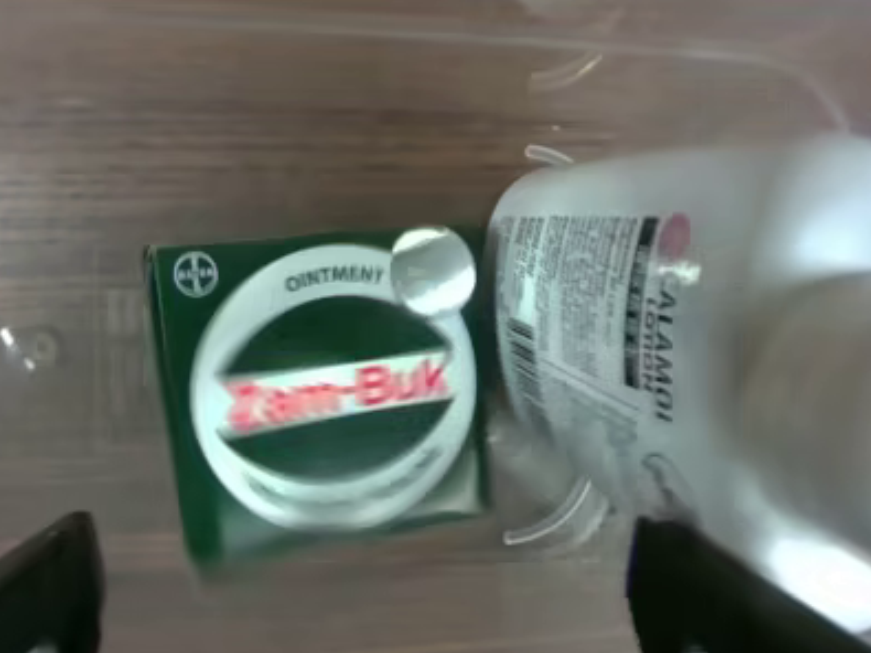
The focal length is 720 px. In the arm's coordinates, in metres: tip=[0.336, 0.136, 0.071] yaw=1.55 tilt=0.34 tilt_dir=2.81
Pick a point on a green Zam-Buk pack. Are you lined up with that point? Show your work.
Green Zam-Buk pack: at (318, 380)
Going straight down, the gripper lands at: (356, 426)
Error right in the picture ≈ -0.007 m
Error up in the picture ≈ 0.010 m
Picture right, in the arm's axes = (cos(yaw), sin(yaw)) = (cos(1.55), sin(1.55)) = (0.021, 1.000)
Picture up, in the arm's axes = (-sin(yaw), cos(yaw)) = (-1.000, 0.021)
Move = error right · picture right + error up · picture up = -0.007 · (0.021, 1.000) + 0.010 · (-1.000, 0.021) = (-0.010, -0.007) m
Goal = tip + move = (0.336, 0.136) + (-0.010, -0.007) = (0.326, 0.129) m
Distance to move = √((-0.010)² + (-0.007)²) = 0.012 m
Lined up (within 0.02 m)? 0.012 < 0.02, so yes
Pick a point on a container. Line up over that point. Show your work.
Container: at (122, 71)
Going straight down, the gripper lands at: (356, 426)
Error right in the picture ≈ -0.052 m
Error up in the picture ≈ 0.076 m
Picture right, in the arm's axes = (cos(yaw), sin(yaw)) = (cos(1.55), sin(1.55)) = (0.021, 1.000)
Picture up, in the arm's axes = (-sin(yaw), cos(yaw)) = (-1.000, 0.021)
Move = error right · picture right + error up · picture up = -0.052 · (0.021, 1.000) + 0.076 · (-1.000, 0.021) = (-0.077, -0.050) m
Goal = tip + move = (0.336, 0.136) + (-0.077, -0.050) = (0.259, 0.086) m
Distance to move = √((-0.077)² + (-0.050)²) = 0.092 m
Lined up to begin with (within 0.02 m)? 0.092 ≥ 0.02, so no
